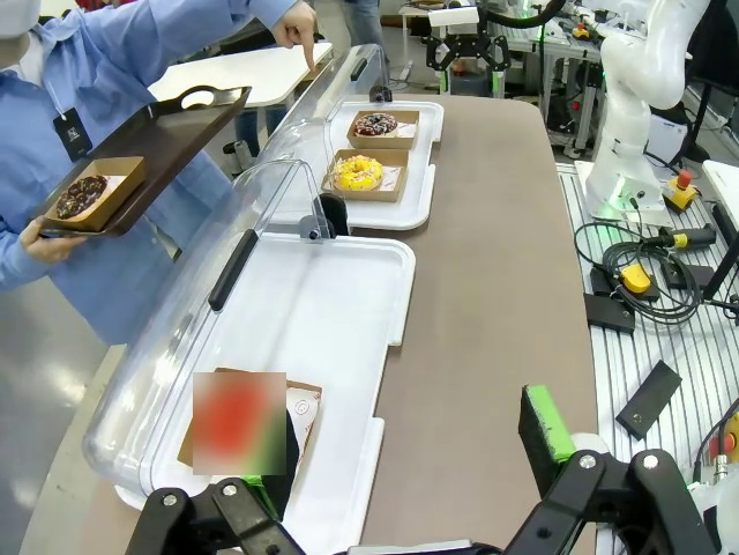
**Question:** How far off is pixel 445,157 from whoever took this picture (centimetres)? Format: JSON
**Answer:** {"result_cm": 80.3}

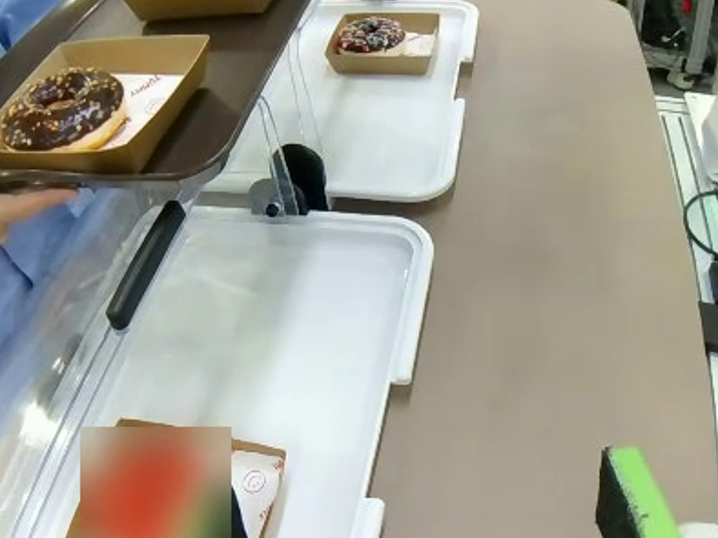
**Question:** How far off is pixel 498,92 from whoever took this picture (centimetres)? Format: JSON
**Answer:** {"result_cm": 80.1}

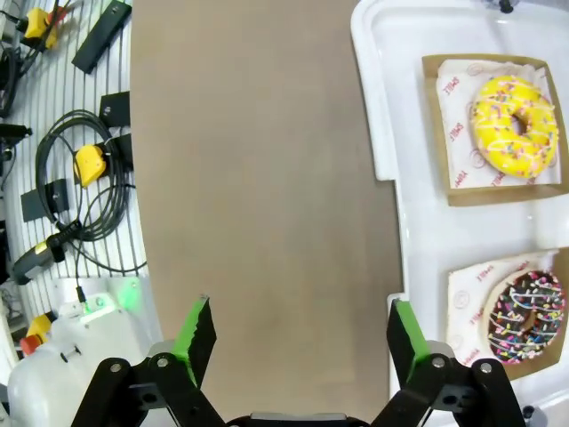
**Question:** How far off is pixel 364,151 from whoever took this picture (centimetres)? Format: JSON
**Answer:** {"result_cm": 27.9}

